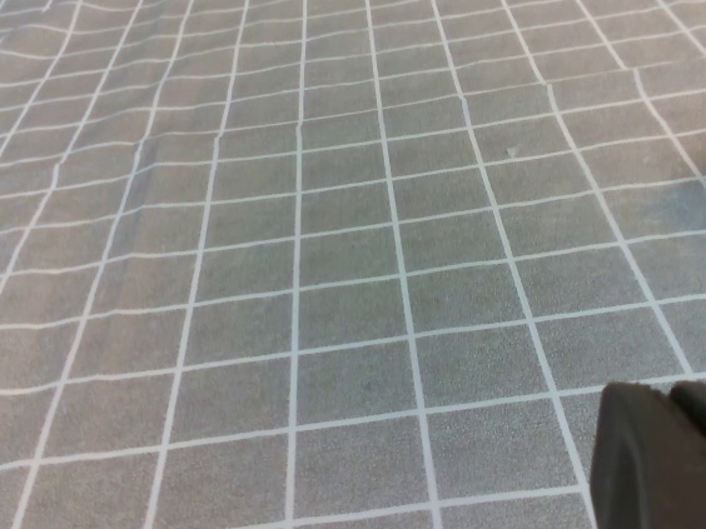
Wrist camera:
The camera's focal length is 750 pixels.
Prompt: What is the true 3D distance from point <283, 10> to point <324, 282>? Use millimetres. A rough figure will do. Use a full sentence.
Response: The Euclidean distance from point <283, 10> to point <324, 282> measures 339 mm.

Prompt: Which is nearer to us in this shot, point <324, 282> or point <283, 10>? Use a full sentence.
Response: Between point <324, 282> and point <283, 10>, the one more in the foreground is point <324, 282>.

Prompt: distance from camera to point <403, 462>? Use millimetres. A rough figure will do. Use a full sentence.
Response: Seen from the camera, point <403, 462> lies at a depth of 279 mm.

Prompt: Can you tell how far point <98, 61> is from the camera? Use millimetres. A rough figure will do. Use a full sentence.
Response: Seen from the camera, point <98, 61> lies at a depth of 606 mm.

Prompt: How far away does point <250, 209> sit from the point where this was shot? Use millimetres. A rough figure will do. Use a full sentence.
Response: Point <250, 209> lies at roughly 417 mm from the camera.

